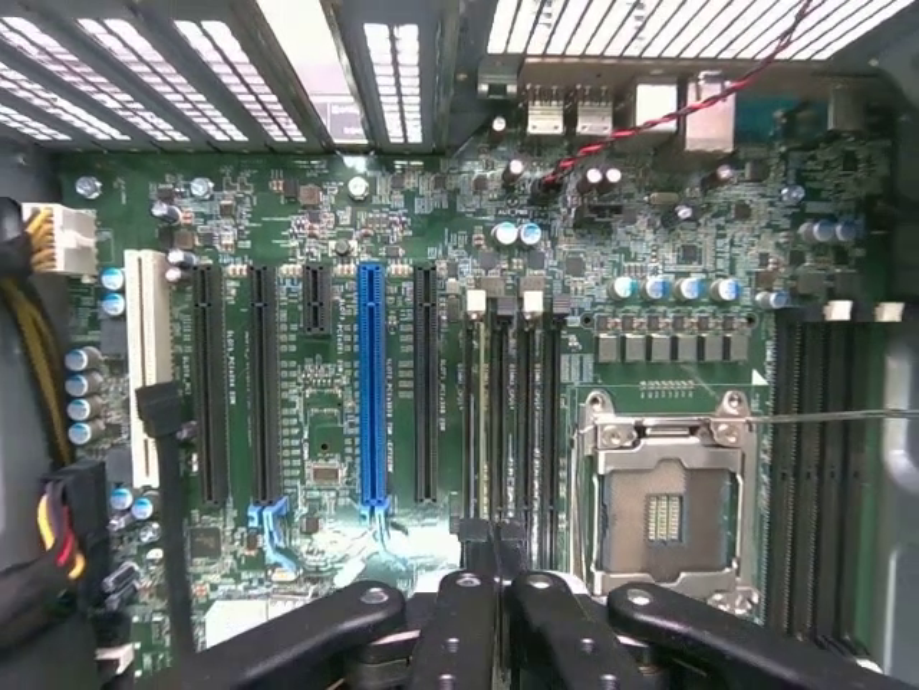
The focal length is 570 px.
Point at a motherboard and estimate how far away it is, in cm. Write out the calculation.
Position in the image: (409, 345)
Edge pixels: (72, 416), (773, 372)
Size in the image = sqrt((773 - 72)^2 + (416 - 372)^2) = 702 px
Real size ≈ 27.2 cm
Distance from the camera = focal length * real size / size in the image = 570 * 27.2 / 702 = 22.1 cm
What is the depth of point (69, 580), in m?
0.171
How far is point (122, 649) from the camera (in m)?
0.220
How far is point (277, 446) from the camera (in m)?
0.218
